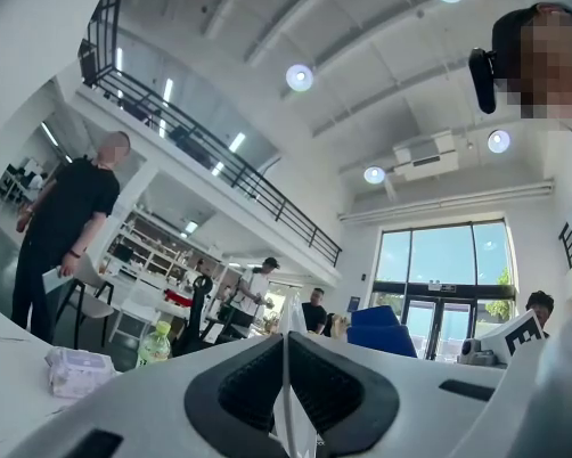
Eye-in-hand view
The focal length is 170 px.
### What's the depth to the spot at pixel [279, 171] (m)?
4.642 m

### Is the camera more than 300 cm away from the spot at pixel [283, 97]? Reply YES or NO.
YES

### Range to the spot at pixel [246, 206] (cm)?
330.1 cm

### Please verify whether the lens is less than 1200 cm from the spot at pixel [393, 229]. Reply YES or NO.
YES

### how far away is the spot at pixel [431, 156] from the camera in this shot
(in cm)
285.9 cm

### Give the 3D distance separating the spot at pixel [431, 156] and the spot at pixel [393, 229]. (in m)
2.579 m

